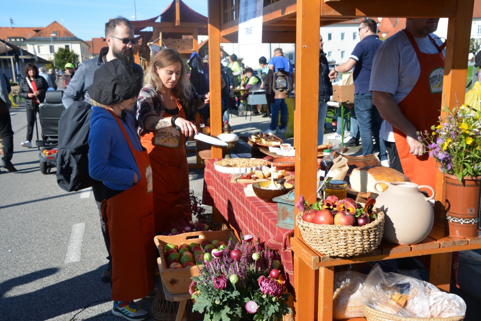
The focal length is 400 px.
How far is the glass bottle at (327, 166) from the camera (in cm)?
279.5
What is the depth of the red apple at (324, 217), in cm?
183.8
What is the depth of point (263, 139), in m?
4.285
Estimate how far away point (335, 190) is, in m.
2.203
